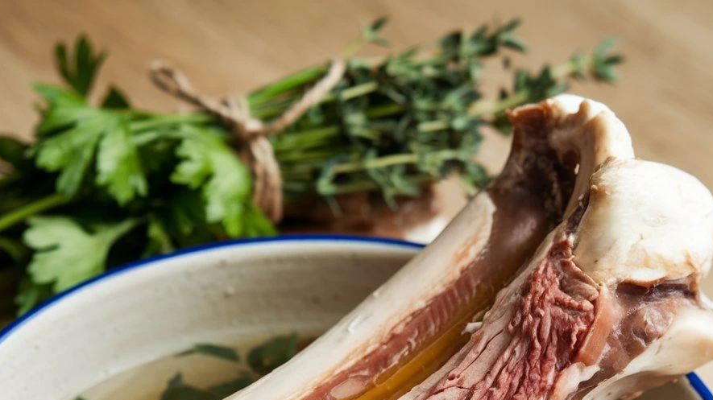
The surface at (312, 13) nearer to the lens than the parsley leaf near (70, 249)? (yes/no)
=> no
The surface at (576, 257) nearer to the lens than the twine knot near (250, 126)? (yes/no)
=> yes
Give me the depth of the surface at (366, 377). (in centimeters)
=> 40.9 centimeters
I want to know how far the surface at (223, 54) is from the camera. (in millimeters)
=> 710 millimeters
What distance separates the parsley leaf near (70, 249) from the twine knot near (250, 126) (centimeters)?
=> 7.4 centimeters
